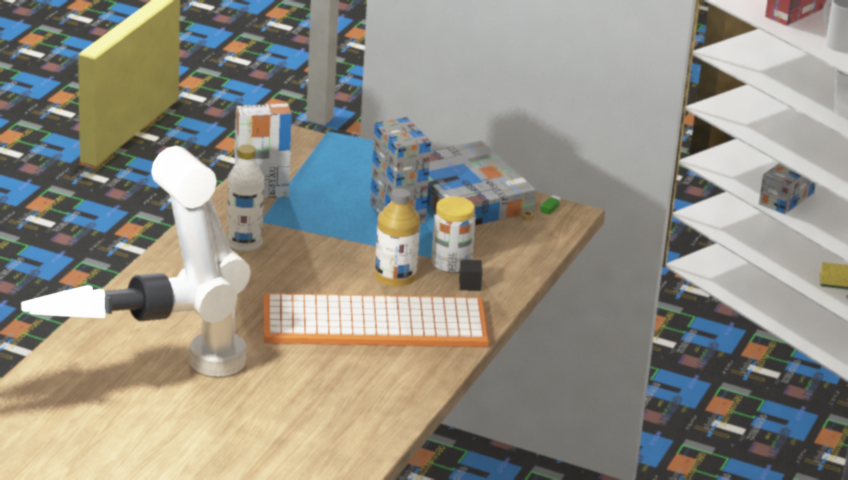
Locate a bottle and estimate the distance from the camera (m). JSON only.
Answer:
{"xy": [397, 241], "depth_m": 4.075}

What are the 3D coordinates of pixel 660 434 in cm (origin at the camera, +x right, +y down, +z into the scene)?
(49.8, 40.9, 522.3)

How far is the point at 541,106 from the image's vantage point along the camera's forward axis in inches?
187.09

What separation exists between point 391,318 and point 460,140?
0.930 metres

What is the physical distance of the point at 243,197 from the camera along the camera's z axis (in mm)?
4135

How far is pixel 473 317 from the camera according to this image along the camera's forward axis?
4020 millimetres

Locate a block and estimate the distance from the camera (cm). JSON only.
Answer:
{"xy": [470, 275], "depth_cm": 410.6}

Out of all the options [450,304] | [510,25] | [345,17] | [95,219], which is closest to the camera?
[450,304]

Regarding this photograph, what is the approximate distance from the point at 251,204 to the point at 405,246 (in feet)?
0.899

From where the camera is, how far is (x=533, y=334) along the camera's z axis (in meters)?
5.005

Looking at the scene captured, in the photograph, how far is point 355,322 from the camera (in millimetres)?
3986

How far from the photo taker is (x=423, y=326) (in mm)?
3993

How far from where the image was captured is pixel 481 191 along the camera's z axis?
4.316 metres

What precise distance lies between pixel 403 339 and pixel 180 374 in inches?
14.31

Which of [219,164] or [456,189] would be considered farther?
[219,164]

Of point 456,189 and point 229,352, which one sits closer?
point 229,352

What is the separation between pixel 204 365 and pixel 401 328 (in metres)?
0.336

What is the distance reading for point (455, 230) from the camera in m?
4.116

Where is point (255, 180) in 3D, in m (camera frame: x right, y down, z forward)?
(-0.280, -0.099, 4.129)
